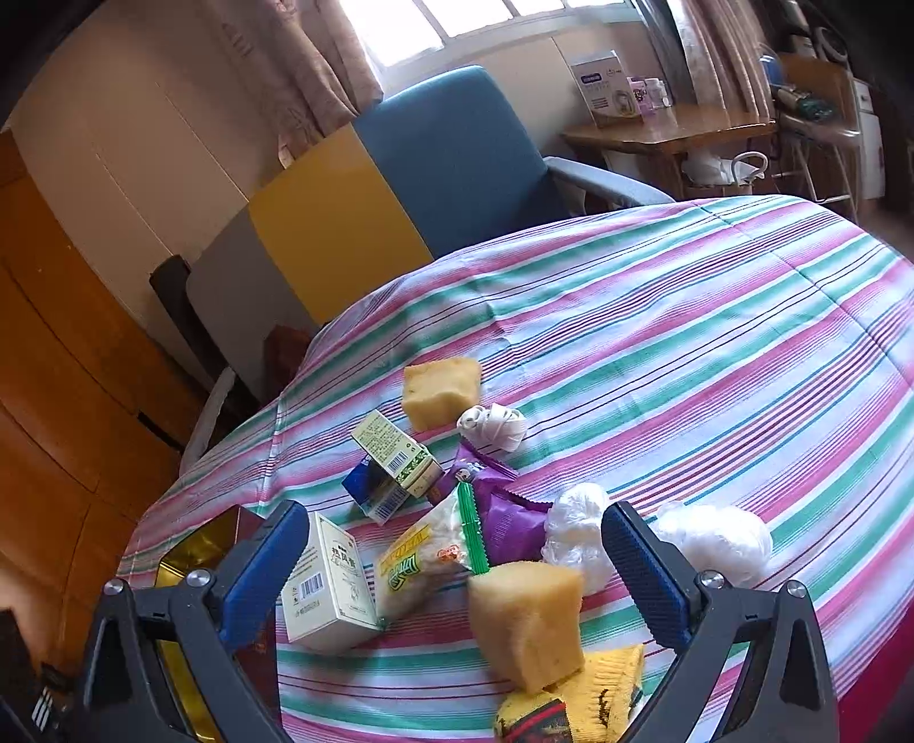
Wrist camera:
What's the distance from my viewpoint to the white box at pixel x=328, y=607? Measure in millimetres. approx. 185 mm
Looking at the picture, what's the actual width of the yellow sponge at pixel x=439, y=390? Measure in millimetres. approx. 70 mm
